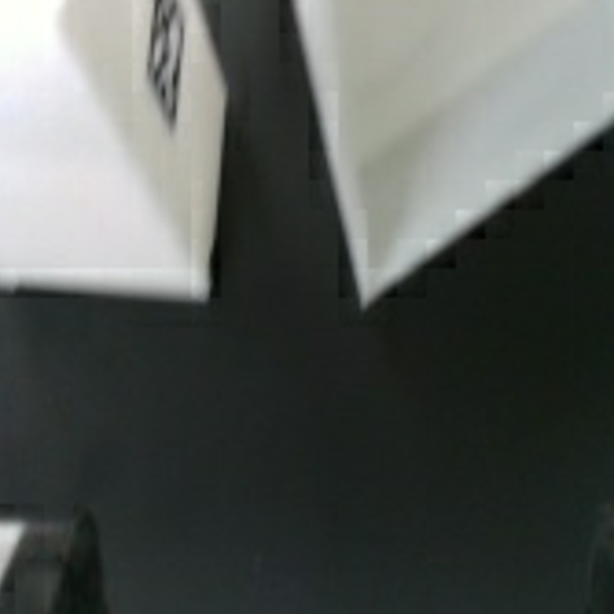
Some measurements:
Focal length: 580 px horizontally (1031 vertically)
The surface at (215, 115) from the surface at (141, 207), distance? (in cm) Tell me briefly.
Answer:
The surface at (215, 115) and the surface at (141, 207) are 5cm apart.
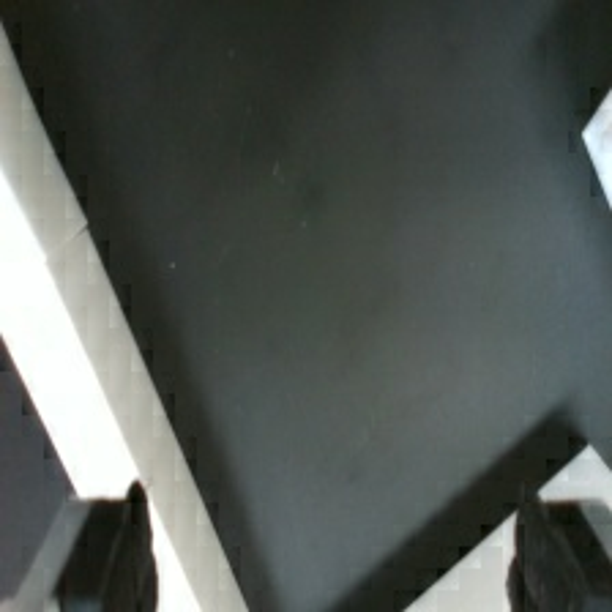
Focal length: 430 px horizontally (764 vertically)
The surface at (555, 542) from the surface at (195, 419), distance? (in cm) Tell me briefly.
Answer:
The surface at (555, 542) and the surface at (195, 419) are 14cm apart.
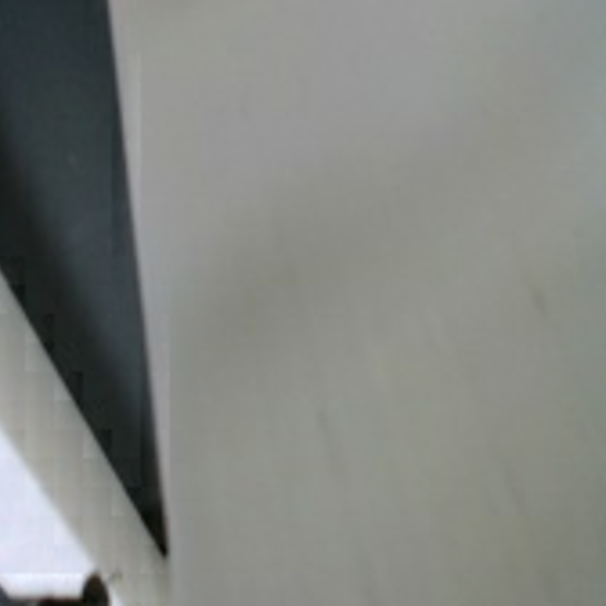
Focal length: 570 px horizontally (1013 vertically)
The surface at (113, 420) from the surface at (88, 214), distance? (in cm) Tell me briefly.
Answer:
The surface at (113, 420) and the surface at (88, 214) are 5cm apart.
